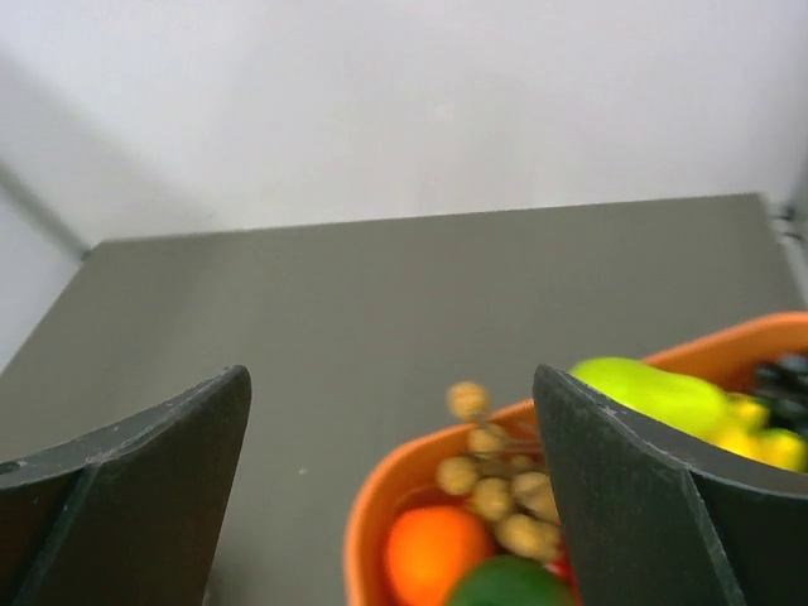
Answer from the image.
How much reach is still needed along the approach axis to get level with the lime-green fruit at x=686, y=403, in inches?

2.0

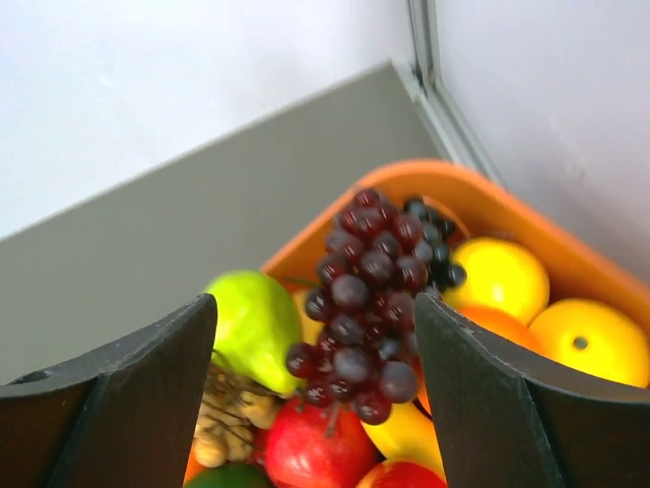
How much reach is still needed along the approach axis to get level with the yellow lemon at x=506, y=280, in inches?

2.9

